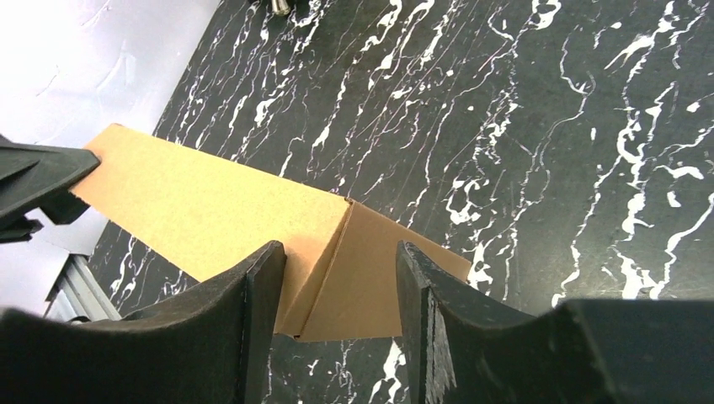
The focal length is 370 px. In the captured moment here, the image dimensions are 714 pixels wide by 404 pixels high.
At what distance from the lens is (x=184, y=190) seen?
8.05 inches

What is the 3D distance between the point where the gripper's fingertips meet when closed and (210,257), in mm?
65

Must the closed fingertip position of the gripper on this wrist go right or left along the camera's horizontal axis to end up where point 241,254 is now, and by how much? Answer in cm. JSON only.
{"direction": "left", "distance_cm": 4.4}

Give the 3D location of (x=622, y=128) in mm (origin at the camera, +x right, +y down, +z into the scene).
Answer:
(196, -58, 267)

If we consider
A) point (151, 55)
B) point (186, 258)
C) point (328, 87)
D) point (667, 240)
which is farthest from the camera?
point (151, 55)

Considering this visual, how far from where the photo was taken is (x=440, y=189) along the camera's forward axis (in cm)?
32.8

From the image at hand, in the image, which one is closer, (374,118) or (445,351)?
(445,351)

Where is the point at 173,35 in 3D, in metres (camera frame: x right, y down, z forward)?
(-0.332, -0.307, 0.652)

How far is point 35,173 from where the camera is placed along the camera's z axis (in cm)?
25.3

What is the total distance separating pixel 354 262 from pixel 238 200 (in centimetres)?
6.8

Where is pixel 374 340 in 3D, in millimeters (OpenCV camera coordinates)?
(15, 119, 322)

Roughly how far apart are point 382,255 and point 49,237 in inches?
27.71

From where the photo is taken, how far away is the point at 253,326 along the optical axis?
0.319ft

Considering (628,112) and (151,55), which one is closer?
(628,112)

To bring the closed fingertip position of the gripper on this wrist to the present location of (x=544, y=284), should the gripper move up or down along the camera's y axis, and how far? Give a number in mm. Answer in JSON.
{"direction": "down", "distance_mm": 39}

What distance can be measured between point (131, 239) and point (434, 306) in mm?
625

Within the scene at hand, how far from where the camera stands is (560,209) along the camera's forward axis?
27.3 cm

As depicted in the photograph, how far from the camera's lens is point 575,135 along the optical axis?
0.928ft

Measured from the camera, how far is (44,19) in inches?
20.61

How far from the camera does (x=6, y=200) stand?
0.25 meters

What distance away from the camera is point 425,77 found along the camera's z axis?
0.37 meters

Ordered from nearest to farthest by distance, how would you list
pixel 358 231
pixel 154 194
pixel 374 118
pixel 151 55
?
pixel 358 231 < pixel 154 194 < pixel 374 118 < pixel 151 55

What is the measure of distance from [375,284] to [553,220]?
0.562 ft

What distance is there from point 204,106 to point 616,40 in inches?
21.11

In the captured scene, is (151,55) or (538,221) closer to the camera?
(538,221)

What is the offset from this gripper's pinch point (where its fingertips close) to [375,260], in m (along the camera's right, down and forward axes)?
(0.016, 0.008, 0.023)

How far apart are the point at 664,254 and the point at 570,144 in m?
0.10
